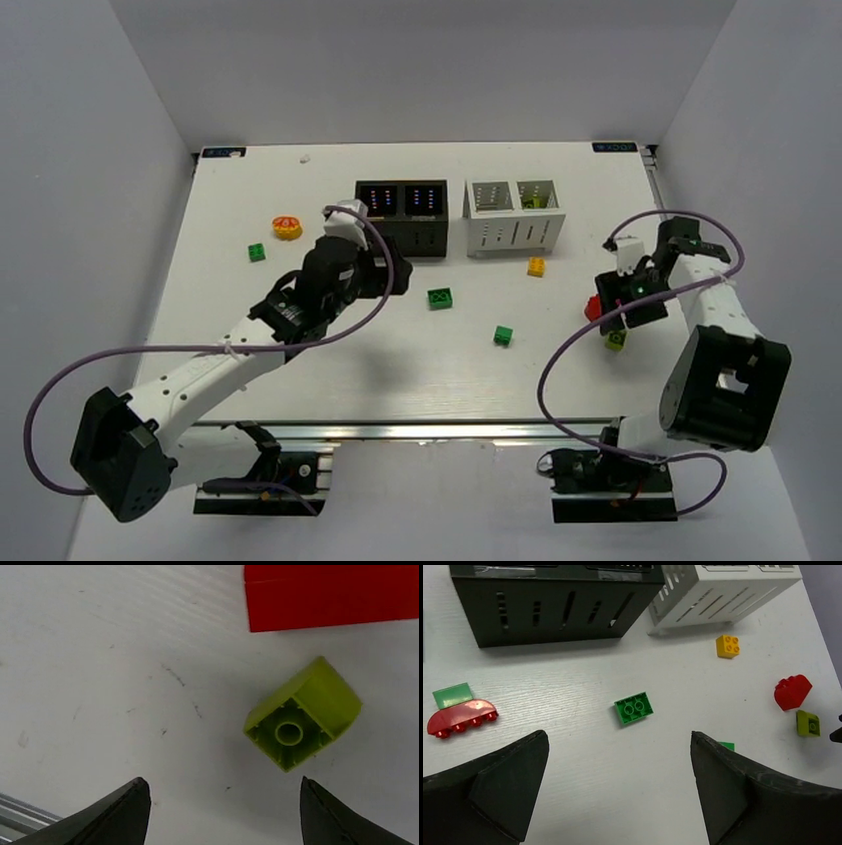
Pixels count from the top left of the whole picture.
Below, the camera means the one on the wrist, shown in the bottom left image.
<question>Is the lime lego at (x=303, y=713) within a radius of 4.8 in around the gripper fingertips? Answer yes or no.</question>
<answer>Yes</answer>
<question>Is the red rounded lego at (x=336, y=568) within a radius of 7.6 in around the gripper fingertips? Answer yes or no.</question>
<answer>Yes</answer>
